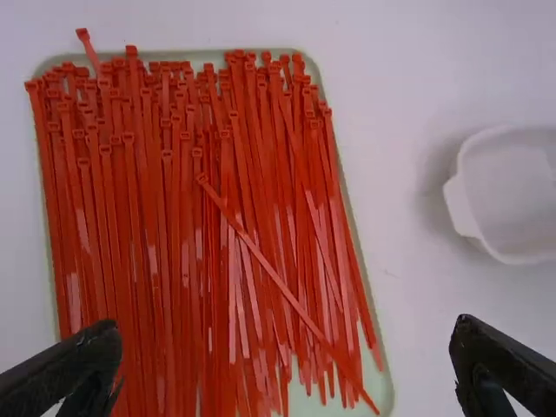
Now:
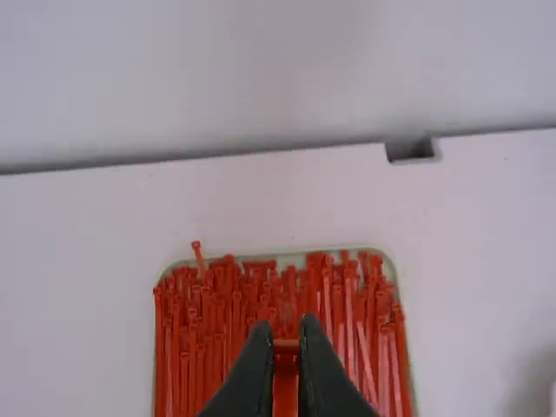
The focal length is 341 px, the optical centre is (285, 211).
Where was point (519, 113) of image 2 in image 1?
out of view
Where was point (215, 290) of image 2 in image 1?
[116, 87]
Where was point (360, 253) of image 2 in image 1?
[281, 56]
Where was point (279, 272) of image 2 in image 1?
[194, 72]
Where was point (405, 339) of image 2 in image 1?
[332, 133]
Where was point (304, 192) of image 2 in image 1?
out of view
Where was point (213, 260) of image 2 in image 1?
[109, 56]
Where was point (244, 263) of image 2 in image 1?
[150, 62]
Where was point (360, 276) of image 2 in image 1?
[283, 79]
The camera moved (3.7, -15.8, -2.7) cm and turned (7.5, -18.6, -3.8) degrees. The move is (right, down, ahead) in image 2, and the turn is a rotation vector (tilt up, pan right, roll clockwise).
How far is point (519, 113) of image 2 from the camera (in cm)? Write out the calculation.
In image 1: out of view, so can't triangulate
Depth by eye ≈ 41.3 cm
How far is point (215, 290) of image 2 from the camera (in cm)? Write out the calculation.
In image 1: (116, 87)
Lens distortion: small
Without the rotation = (116, 87) rotated by (-7.5, 18.6, 3.8) degrees = (248, 139)
Shift in y = 139 − 290 = -151 px
Pixels from centre = 139 − 211 = -72 px
Depth = (focal length × move down − pixels from centre × move ahead) ÷ shift = (341 × (-15.8) − (-72) × (-2.7)) ÷ (-151) = (-5387.8 − 194.4) ÷ (-151) = -5582.2 ÷ (-151) = 37.0 cm
